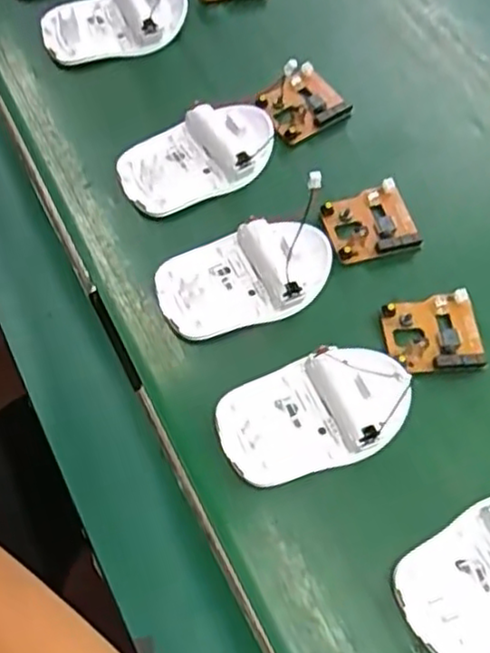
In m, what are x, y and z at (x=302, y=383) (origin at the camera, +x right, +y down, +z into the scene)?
(0.028, 0.030, 0.362)

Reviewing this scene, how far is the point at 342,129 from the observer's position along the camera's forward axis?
0.45 metres

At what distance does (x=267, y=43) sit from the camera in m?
0.52

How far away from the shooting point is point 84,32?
0.46 m

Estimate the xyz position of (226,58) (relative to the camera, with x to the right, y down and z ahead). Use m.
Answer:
(-0.015, -0.191, 0.504)

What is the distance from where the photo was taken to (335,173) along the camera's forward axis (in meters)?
0.43

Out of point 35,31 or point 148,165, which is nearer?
point 148,165

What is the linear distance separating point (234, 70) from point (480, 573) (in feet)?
1.21

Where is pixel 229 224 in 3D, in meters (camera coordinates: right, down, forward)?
(-0.010, -0.059, 0.401)

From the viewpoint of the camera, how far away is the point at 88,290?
38.7 centimetres

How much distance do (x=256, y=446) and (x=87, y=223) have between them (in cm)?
16.7

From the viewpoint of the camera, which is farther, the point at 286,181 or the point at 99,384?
the point at 286,181

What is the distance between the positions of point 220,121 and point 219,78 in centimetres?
9.6

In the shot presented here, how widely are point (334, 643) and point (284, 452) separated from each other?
0.09 m

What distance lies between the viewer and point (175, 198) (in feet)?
1.35

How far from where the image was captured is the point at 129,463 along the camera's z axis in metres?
0.35

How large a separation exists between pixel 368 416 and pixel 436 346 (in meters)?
0.06

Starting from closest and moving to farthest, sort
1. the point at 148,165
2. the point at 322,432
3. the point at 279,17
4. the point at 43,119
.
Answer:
the point at 322,432, the point at 148,165, the point at 43,119, the point at 279,17

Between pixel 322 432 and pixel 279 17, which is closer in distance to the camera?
pixel 322 432

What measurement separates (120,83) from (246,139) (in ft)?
0.37

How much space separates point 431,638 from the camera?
12.28 inches

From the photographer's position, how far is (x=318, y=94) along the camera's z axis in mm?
455

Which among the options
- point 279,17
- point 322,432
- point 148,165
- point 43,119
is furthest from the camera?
point 279,17
